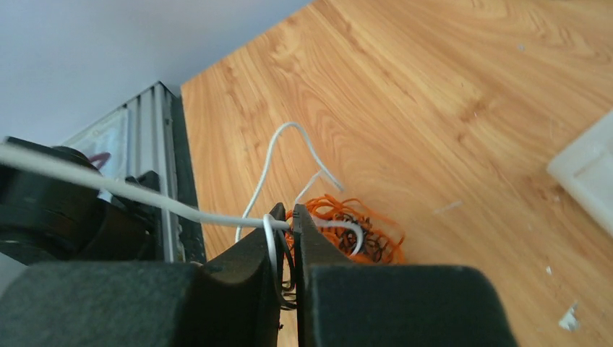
Of the spot at x=328, y=196 and the spot at x=226, y=43, the more distant from the viewpoint is the spot at x=226, y=43.
The z-distance from the camera to the spot at x=310, y=123 is 34 cm.
Measured from the camera, the spot at x=522, y=37 is 29 cm away.
The spot at x=524, y=27 lies at roughly 29 cm from the camera.
The spot at x=42, y=123 has a depth from the camera of 52 cm.
The distance from the camera to the spot at x=419, y=163 comes out to 27 cm.
